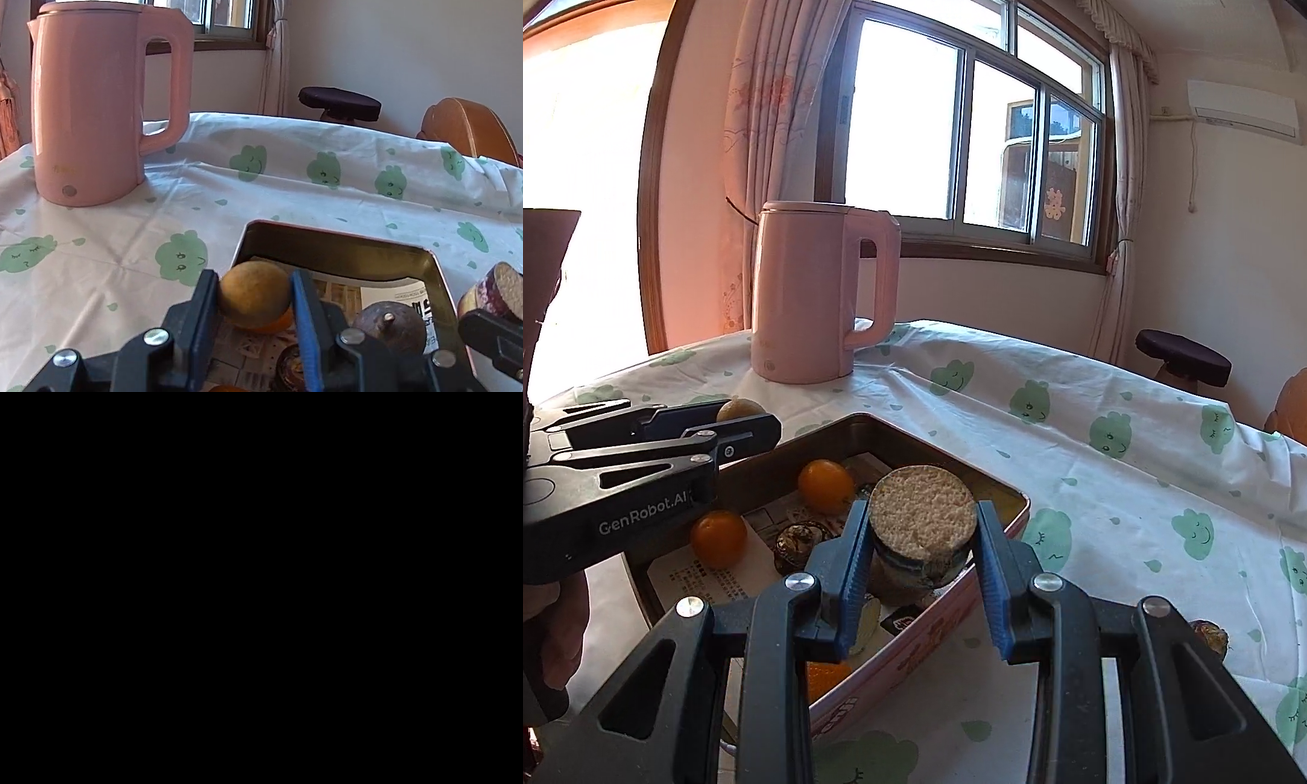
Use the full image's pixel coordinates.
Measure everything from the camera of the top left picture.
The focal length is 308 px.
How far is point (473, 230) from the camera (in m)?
0.325
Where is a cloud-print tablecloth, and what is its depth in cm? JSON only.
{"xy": [62, 284], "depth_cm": 20.0}
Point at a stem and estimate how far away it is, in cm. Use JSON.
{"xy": [388, 317], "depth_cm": 14.7}
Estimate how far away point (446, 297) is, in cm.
17.0
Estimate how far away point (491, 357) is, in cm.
8.5
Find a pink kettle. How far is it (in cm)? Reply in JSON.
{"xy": [103, 109], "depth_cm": 27.2}
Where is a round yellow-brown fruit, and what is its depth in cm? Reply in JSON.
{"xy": [254, 294], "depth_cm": 10.5}
